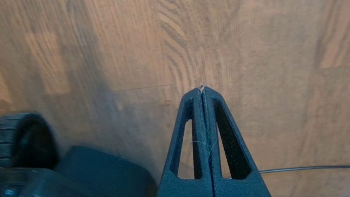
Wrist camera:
pixel (x=32, y=139) depth estimate: 0.480 m
depth at pixel (x=112, y=102): 0.510 m
pixel (x=124, y=132) behind pixel (x=281, y=48) (depth): 0.122 m
pixel (x=274, y=169) depth value: 0.587 m
pixel (x=78, y=54) distance to camera: 0.458 m
